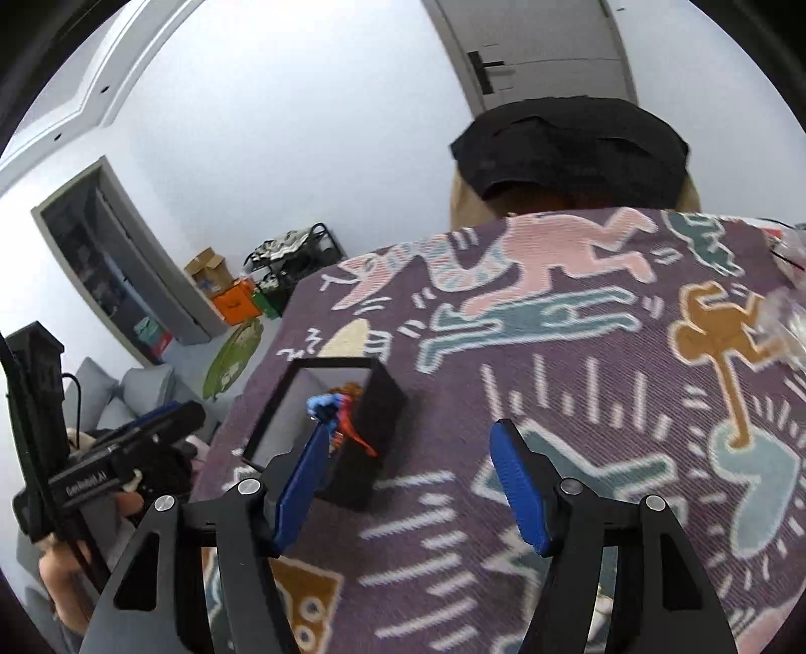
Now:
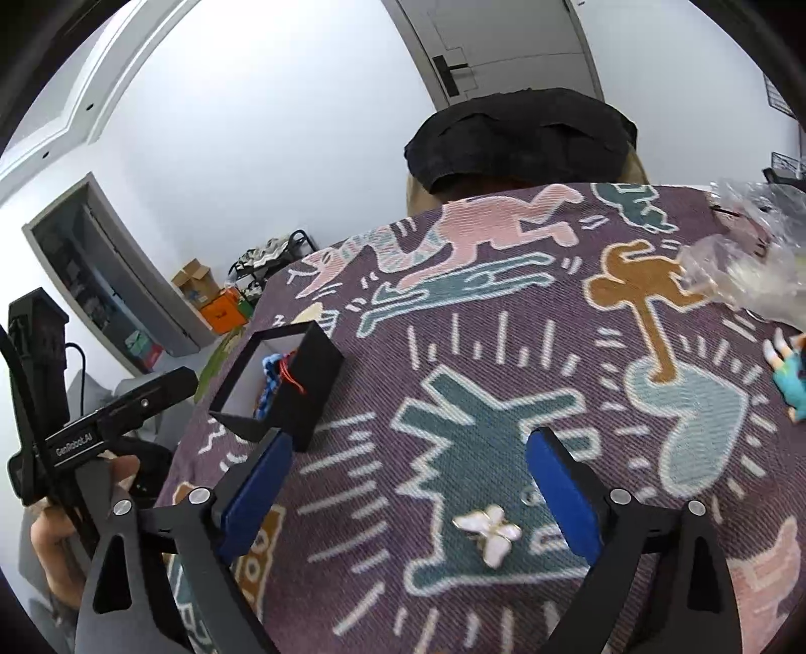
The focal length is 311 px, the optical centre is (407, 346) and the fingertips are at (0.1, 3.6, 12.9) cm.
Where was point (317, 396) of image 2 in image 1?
[376, 444]
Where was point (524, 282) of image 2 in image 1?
[609, 323]
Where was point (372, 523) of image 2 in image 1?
[456, 599]
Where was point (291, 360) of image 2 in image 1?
[350, 405]
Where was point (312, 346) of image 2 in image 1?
[374, 388]
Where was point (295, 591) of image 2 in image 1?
out of view
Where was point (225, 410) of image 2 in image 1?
[260, 456]
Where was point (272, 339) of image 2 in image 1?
[315, 368]
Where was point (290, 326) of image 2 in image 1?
[343, 357]
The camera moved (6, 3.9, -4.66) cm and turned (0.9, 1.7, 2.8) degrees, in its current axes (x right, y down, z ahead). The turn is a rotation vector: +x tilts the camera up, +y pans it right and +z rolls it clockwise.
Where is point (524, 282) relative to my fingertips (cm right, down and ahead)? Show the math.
In image 1: (609, 323)
Lens distortion: too large to triangulate
Estimated depth ≈ 29.8 cm
Right of the camera ≈ 11.9 cm
Down from the camera ≈ -6.5 cm
From the fingertips = (right, down, depth) − fingertips = (11.9, -6.5, 29.8) − (0.1, 3.6, 12.9) = (11.8, -10.1, 16.9) cm
Would the fingertips close on that exact spot? no
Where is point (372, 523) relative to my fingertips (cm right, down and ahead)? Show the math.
In image 1: (456, 599)
Lens distortion: too large to triangulate
Estimated depth ≈ 19.4 cm
Right of the camera ≈ -2.5 cm
Down from the camera ≈ 12.6 cm
From the fingertips = (right, down, depth) − fingertips = (-2.5, 12.6, 19.4) − (0.1, 3.6, 12.9) = (-2.6, 9.0, 6.5) cm
Would the fingertips close on that exact spot? no
